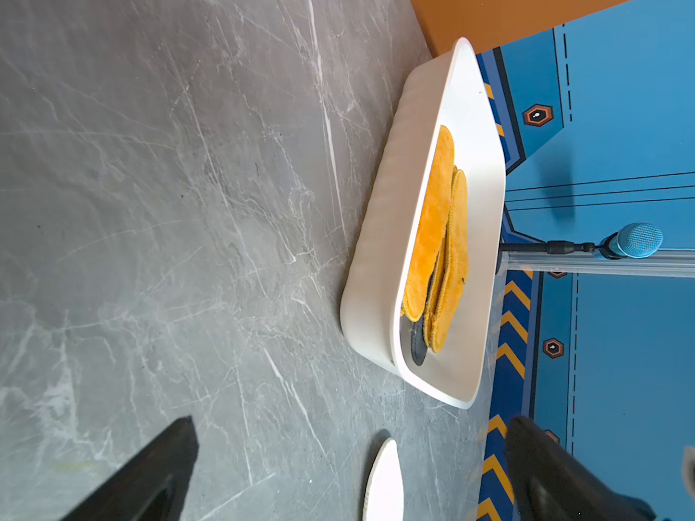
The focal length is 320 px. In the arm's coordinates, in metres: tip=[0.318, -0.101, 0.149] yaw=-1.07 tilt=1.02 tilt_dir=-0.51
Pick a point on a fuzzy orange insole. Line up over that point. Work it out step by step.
Fuzzy orange insole: pixel (435, 208)
Spot straight below the gripper: (152, 354)
Offset right in the picture: about 0.260 m
Offset up in the picture: about 0.097 m
Picture right, in the arm's axes = (cos(yaw), sin(yaw)) = (cos(-1.07), sin(-1.07)) = (0.480, -0.877)
Picture up, in the arm's axes = (-sin(yaw), cos(yaw)) = (0.877, 0.480)
Move = offset right * picture right + offset up * picture up = 0.260 * (0.480, -0.877) + 0.097 * (0.877, 0.480) = (0.210, -0.181) m
Goal = tip + move = (0.318, -0.101) + (0.210, -0.181) = (0.528, -0.282) m
Distance to move = sqrt(0.210^2 + (-0.181)^2) = 0.277 m
Lined up to begin with (within 0.02 m)? 0.277 >= 0.02, so no
